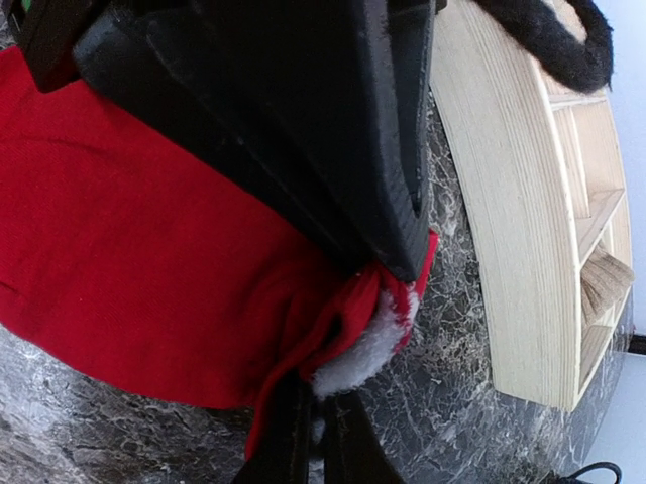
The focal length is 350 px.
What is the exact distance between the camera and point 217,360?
0.097 meters

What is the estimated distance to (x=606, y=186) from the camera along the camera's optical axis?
0.186 m

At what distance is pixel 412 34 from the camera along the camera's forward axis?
6.2 centimetres

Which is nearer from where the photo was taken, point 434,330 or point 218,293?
point 218,293

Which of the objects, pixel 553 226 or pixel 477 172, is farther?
pixel 477 172

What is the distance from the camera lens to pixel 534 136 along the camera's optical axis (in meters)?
0.102

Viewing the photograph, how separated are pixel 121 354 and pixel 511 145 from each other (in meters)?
0.149

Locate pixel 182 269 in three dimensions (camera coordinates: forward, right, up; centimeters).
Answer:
(9.4, -3.7, -0.8)

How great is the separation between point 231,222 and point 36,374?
76 mm

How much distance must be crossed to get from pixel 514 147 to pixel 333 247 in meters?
0.089

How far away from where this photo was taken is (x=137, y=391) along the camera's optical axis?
8.6 cm

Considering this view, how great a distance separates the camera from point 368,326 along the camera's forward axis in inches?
3.15

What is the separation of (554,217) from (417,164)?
0.079 meters

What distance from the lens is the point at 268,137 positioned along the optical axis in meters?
0.052

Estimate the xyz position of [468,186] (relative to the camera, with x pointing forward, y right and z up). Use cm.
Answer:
(14.2, 6.9, 2.5)

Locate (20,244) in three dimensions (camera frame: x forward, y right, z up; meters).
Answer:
(0.071, -0.079, 0.000)

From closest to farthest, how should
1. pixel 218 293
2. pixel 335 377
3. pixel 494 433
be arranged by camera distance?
pixel 335 377 < pixel 218 293 < pixel 494 433

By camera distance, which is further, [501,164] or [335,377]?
[501,164]

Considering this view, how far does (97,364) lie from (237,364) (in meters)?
0.042

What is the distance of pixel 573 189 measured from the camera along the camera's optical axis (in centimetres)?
15.7

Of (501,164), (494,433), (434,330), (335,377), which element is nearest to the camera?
(335,377)

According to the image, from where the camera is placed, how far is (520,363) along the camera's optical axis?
5.94 inches
